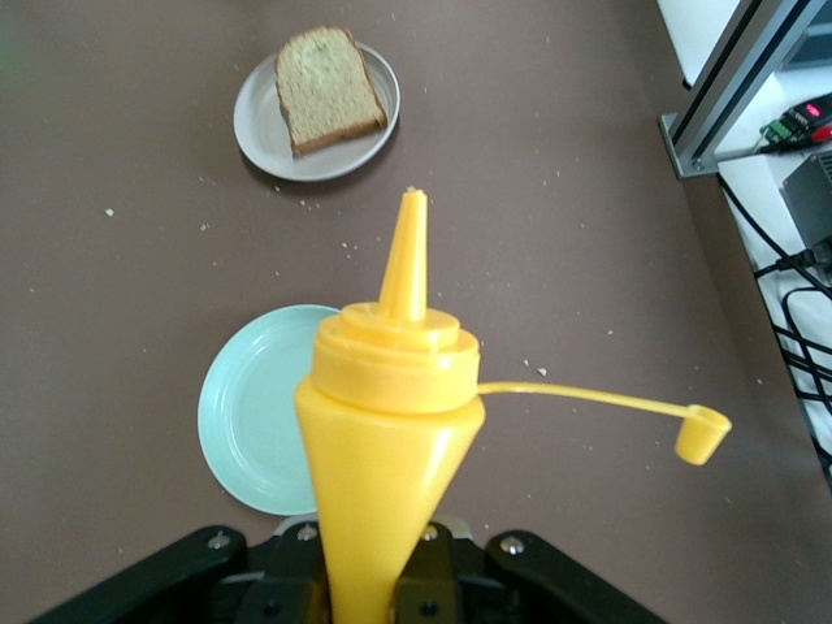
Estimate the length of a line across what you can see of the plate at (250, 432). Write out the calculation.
Physical size ≈ 18.5 cm
Edges: (250, 504), (273, 310)
Size in pixels = √((273 - 250)² + (504 - 310)²) = 195 px
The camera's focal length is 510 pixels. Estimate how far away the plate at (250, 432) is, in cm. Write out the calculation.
Depth = focal length · physical size / size in pixels = 510 · 18.5 / 195 = 48.4 cm
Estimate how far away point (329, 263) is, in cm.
54.7
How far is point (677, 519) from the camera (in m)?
0.435
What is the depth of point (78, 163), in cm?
62.8
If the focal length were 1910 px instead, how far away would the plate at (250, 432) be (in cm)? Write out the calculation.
Depth = focal length · physical size / size in pixels = 1910 · 18.5 / 195 = 181.2 cm
